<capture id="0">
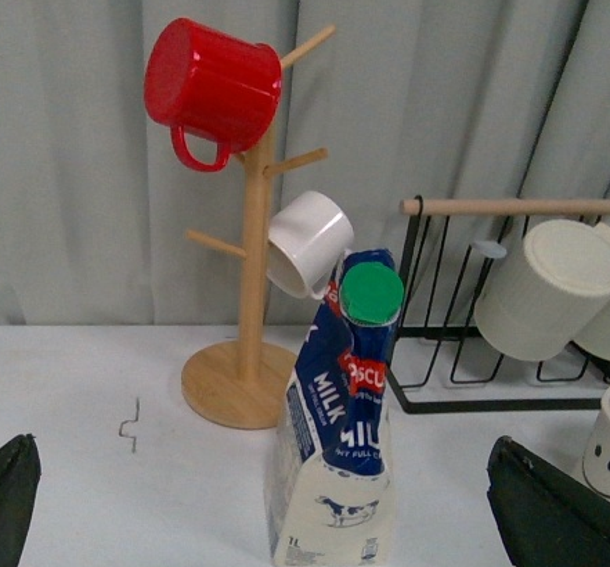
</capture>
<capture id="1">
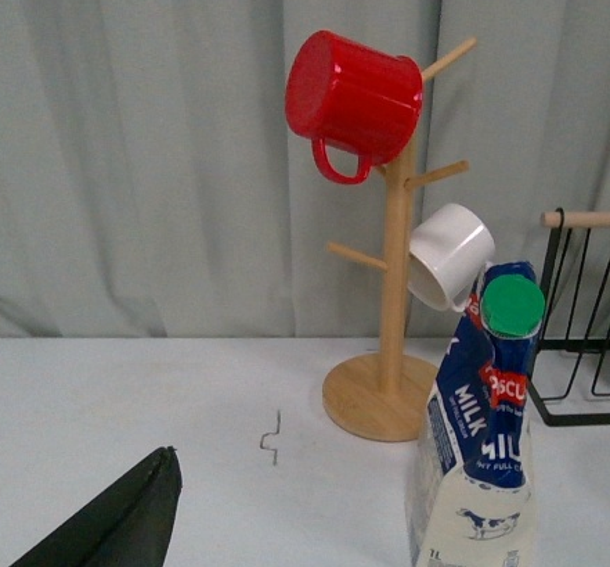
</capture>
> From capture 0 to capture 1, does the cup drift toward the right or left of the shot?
right
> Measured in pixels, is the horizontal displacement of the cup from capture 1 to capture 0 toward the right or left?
left
